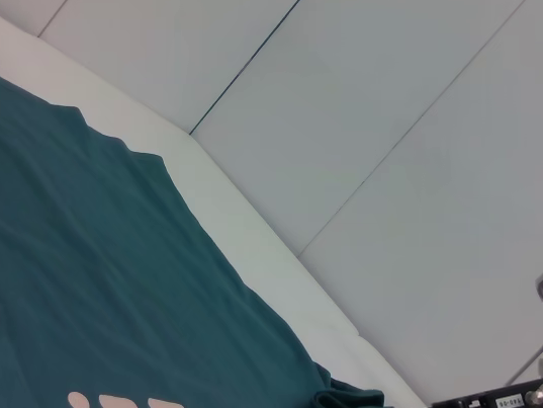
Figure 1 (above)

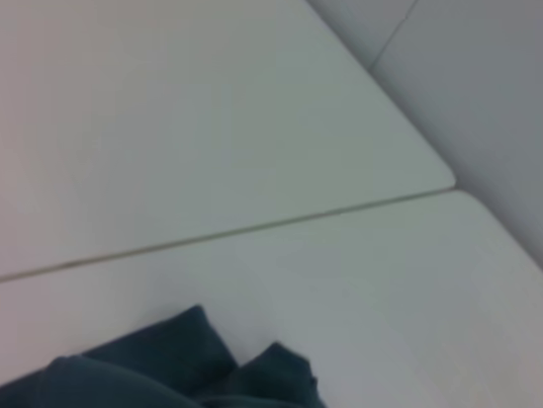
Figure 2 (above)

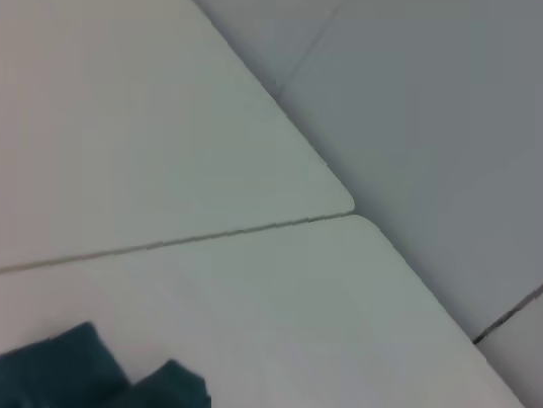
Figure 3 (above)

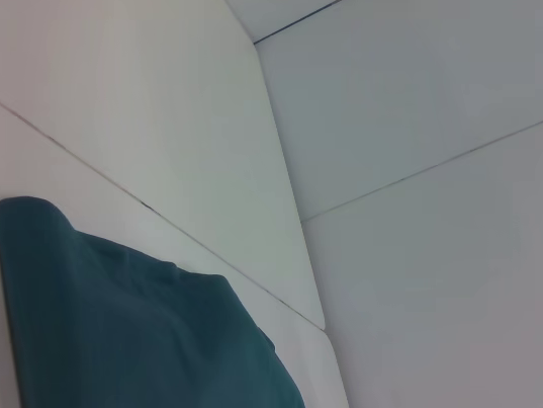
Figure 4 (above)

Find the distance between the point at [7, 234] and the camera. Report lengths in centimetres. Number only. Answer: 33.6
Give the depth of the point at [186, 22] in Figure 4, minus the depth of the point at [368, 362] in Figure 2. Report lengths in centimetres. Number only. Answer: 37.3
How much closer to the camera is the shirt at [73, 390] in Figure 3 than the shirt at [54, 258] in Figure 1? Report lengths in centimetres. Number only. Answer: 9.6
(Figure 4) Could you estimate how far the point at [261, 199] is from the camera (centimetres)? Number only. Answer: 82.3
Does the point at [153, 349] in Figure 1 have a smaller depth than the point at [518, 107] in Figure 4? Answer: Yes
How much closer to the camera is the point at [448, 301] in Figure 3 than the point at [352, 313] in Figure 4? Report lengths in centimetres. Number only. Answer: 23.3
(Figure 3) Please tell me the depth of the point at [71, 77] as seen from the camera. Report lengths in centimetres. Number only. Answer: 56.3
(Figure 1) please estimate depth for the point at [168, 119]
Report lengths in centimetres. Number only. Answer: 121.0
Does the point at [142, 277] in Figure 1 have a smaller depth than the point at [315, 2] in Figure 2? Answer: Yes
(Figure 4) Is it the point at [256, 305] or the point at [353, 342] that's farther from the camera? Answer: point at [353, 342]
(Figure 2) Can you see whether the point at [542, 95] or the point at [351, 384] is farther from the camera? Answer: point at [542, 95]
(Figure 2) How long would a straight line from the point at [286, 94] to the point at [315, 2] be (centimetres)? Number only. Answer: 24.5
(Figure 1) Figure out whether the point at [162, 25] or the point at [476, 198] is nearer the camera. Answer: point at [476, 198]
